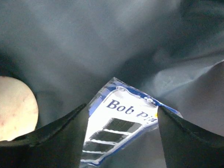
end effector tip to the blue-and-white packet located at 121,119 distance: 0.026 meters
